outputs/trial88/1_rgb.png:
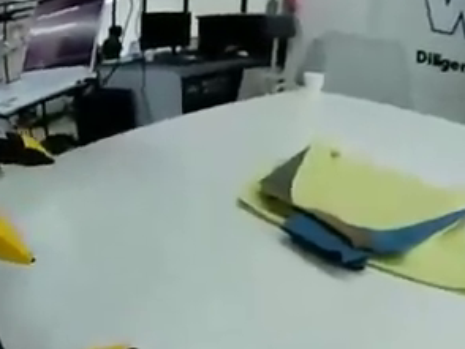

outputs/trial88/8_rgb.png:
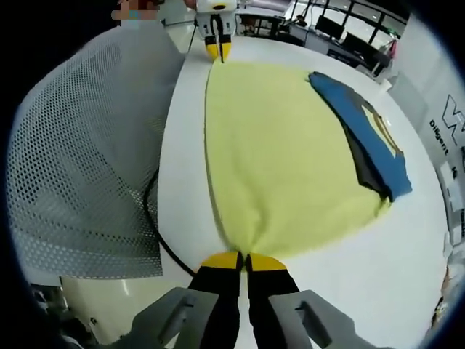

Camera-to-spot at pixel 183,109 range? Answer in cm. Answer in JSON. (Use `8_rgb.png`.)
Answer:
{"answer_cm": 18.4}
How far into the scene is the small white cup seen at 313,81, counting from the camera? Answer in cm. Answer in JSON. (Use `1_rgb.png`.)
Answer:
{"answer_cm": 105.0}
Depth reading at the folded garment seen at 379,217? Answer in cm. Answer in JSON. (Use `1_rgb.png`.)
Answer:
{"answer_cm": 37.1}
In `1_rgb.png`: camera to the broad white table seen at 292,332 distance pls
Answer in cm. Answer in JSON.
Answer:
{"answer_cm": 23.3}
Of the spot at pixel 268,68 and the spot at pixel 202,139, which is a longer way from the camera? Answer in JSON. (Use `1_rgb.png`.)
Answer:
{"answer": "spot at pixel 268,68"}
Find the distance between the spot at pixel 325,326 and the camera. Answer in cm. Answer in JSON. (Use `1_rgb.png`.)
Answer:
{"answer_cm": 23.7}
